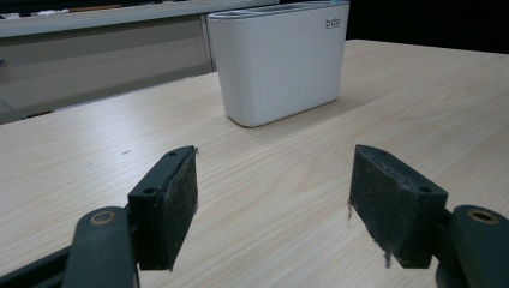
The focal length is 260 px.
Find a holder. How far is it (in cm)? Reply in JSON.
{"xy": [279, 61], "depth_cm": 25.5}
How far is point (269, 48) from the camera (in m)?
0.243
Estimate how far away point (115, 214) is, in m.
0.067
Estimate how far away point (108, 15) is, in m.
1.186
